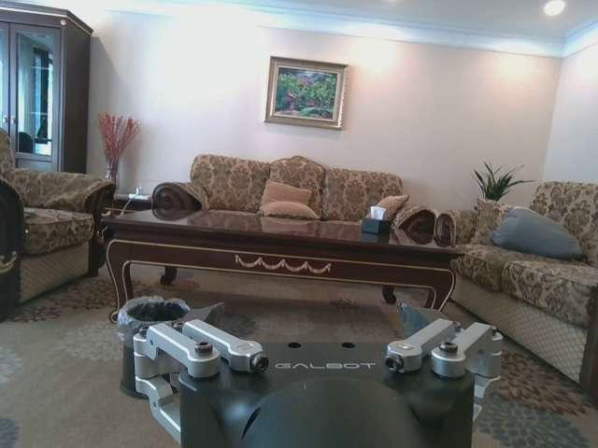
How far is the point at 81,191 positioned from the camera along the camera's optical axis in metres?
2.307

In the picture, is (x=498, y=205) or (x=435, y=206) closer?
(x=498, y=205)

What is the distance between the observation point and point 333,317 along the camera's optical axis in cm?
213.8

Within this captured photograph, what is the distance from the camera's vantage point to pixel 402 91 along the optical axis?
3782 mm

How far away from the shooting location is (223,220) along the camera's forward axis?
6.642 feet

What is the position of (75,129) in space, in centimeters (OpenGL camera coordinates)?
(-213.3, 95.5, -354.1)

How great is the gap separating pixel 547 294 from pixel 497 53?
10.352ft

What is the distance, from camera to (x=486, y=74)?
378.6 cm

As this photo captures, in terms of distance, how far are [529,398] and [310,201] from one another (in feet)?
7.969

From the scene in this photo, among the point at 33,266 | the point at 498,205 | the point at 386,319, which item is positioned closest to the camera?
the point at 33,266

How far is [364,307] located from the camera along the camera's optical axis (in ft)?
7.863

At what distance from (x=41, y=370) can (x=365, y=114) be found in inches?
135.29

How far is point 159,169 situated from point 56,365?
2.759 meters

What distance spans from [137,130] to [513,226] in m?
3.481

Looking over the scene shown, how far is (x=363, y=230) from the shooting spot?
2.141 meters

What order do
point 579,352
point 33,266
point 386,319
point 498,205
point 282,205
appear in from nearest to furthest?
point 579,352
point 33,266
point 386,319
point 498,205
point 282,205

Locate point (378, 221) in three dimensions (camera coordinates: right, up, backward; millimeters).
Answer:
(477, 30, -2063)

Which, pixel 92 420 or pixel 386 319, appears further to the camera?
pixel 386 319

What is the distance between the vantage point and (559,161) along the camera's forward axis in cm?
371.2

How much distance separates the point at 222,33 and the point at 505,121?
3076 millimetres

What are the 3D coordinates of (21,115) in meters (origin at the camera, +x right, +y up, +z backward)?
(-2.545, 1.044, -3.383)

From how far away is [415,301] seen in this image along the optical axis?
2.638 m
